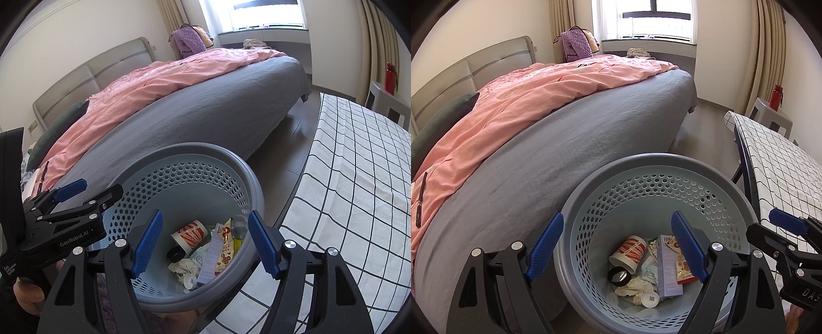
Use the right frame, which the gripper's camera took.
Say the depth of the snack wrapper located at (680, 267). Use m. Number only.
0.274
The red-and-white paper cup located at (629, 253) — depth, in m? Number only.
0.322
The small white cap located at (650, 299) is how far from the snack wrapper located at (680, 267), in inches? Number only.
3.8
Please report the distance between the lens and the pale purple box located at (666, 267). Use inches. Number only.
11.0
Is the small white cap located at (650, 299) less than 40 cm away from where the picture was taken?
yes
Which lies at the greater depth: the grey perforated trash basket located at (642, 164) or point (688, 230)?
grey perforated trash basket located at (642, 164)
